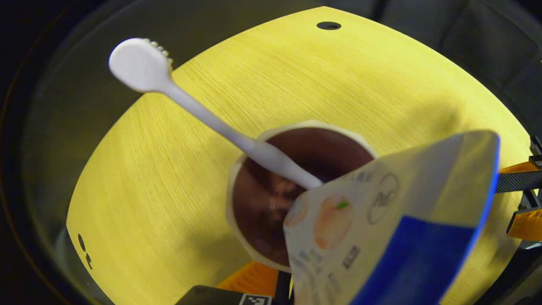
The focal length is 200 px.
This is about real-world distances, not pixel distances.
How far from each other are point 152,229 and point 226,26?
1.347ft

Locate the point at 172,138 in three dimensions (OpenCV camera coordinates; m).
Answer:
(-0.150, -0.025, 0.262)

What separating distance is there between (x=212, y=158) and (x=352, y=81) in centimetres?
22.6

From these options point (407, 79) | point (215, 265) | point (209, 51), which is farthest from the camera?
point (209, 51)

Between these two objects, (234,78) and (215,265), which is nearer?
(215,265)

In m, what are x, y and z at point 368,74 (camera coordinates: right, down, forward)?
(0.142, -0.140, 0.244)

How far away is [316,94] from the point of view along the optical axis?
0.799 ft

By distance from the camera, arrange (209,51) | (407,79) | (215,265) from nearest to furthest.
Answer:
(215,265), (407,79), (209,51)

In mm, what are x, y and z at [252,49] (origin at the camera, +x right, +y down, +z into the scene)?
(-44, -216, 310)

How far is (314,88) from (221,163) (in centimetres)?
16.7

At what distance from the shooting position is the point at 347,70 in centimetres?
25.3

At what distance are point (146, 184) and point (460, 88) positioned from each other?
55.8 cm

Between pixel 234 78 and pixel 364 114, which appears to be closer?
pixel 364 114

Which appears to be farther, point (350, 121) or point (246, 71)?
point (246, 71)

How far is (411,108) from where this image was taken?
20.9cm

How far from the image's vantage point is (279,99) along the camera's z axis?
0.251 m

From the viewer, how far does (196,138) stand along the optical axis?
25.2 cm

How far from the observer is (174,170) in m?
0.240

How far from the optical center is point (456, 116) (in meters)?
0.187

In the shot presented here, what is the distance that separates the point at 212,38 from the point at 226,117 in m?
0.215

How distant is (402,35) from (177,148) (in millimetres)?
489

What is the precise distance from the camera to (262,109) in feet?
0.816

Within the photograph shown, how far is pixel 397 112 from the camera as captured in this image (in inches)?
8.32
